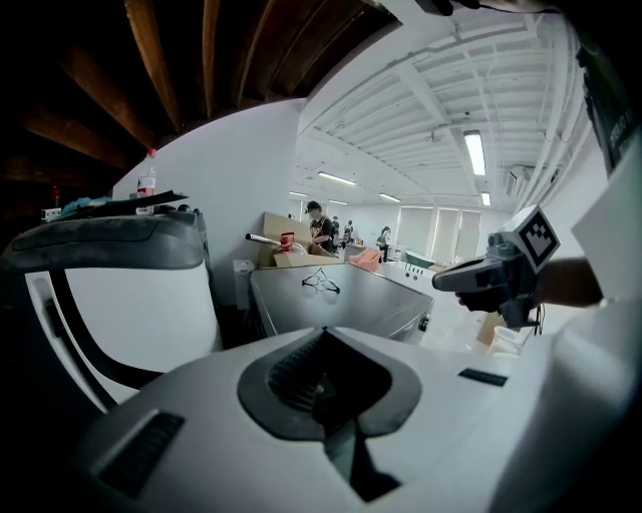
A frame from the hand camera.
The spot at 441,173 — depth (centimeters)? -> approximately 269.1 centimeters
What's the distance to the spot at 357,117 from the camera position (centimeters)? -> approximately 164.7 centimeters
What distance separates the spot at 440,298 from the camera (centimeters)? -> approximately 266.2 centimeters
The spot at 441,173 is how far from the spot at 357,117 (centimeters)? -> approximately 251.5 centimeters
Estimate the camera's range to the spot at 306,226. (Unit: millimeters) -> approximately 1759 millimeters
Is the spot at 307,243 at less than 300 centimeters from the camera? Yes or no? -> yes
